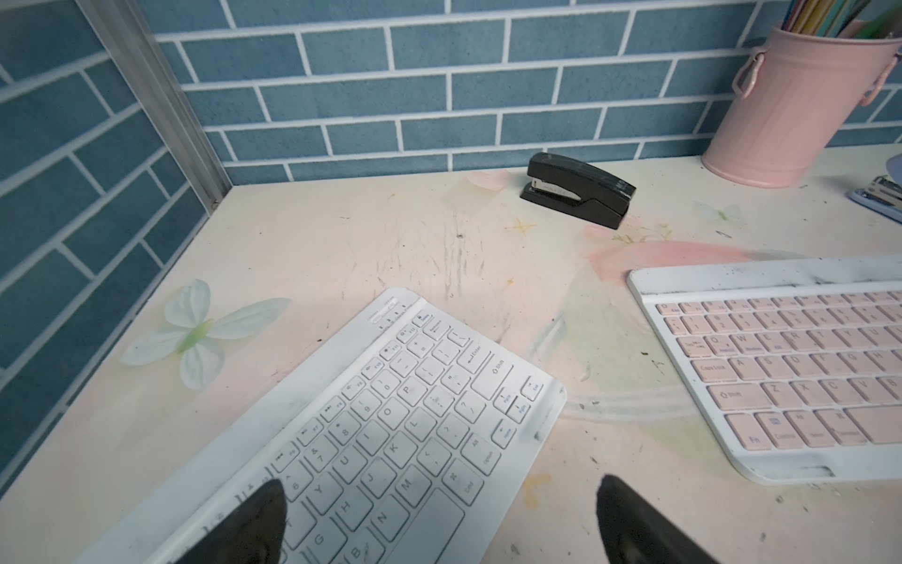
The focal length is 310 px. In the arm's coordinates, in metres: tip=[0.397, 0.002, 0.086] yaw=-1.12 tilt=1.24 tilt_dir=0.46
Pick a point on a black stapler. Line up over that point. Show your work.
Black stapler: at (571, 186)
Where the gripper would land: (446, 533)
Error right in the picture ~ 0.124 m
Error up in the picture ~ 0.254 m
Picture right, in the arm's axes = (cos(yaw), sin(yaw)) = (cos(-1.12), sin(-1.12)) = (0.436, -0.900)
Picture up, in the arm's axes = (-sin(yaw), cos(yaw)) = (0.900, 0.436)
Move = error right * picture right + error up * picture up = 0.124 * (0.436, -0.900) + 0.254 * (0.900, 0.436) = (0.283, -0.001) m
New position = tip + move = (0.397, 0.002) + (0.283, -0.001) = (0.680, 0.001) m
Length of the move = sqrt(0.283**2 + (-0.001)**2) = 0.283 m
Lined up before the move (within 0.02 m)? 0.283 >= 0.02, so no
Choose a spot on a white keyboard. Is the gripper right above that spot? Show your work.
White keyboard: at (781, 335)
Where the gripper would land: (446, 533)
Error right in the picture ~ 0.225 m
Error up in the picture ~ 0.099 m
Picture right, in the arm's axes = (cos(yaw), sin(yaw)) = (cos(-1.12), sin(-1.12)) = (0.436, -0.900)
Picture up, in the arm's axes = (-sin(yaw), cos(yaw)) = (0.900, 0.436)
Move = error right * picture right + error up * picture up = 0.225 * (0.436, -0.900) + 0.099 * (0.900, 0.436) = (0.187, -0.159) m
New position = tip + move = (0.397, 0.002) + (0.187, -0.159) = (0.584, -0.157) m
Length of the move = sqrt(0.187**2 + (-0.159)**2) = 0.245 m
Lined up (within 0.02 m)? 0.245 >= 0.02, so no
